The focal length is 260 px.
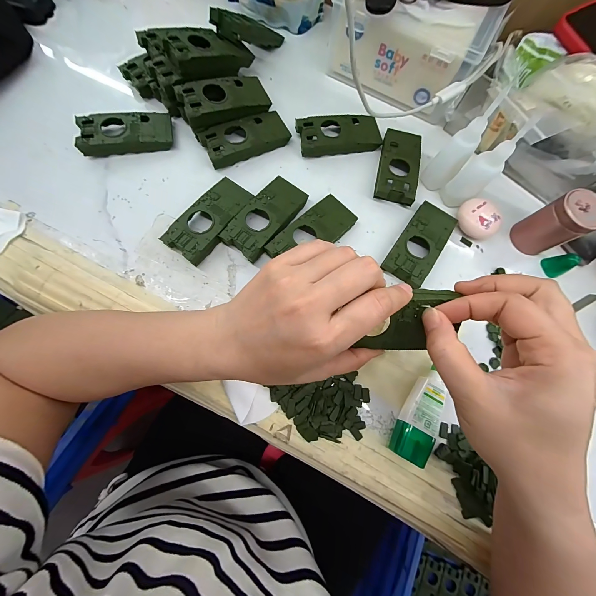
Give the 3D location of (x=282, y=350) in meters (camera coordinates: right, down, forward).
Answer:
(-0.009, 0.030, 0.150)

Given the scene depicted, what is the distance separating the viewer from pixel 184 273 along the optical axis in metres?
0.28

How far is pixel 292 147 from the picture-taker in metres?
0.33

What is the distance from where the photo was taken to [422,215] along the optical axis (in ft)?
0.98

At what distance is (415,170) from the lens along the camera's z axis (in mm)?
311

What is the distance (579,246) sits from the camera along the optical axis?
30.9 cm

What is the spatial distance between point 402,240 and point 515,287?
0.14 meters

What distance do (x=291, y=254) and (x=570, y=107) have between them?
0.32 m

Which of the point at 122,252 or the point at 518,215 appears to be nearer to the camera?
the point at 122,252

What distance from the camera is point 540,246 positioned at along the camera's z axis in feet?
0.97

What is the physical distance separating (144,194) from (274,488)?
0.43 meters

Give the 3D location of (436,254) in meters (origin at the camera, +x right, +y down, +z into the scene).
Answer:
(0.151, -0.048, 0.285)

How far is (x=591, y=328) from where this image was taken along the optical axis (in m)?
0.30

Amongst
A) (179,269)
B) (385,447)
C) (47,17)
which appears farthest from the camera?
(47,17)

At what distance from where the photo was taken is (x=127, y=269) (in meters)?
0.28

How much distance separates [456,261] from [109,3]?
0.61 meters

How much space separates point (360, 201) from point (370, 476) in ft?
0.97

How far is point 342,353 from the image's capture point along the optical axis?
0.19m

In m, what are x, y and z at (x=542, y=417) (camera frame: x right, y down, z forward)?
(0.121, 0.059, 0.128)

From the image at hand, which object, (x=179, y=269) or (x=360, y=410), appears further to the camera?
(x=179, y=269)

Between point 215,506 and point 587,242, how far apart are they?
54.4cm

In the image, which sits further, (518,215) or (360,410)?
(518,215)

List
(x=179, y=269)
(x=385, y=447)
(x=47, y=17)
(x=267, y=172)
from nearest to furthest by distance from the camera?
(x=385, y=447) < (x=179, y=269) < (x=267, y=172) < (x=47, y=17)
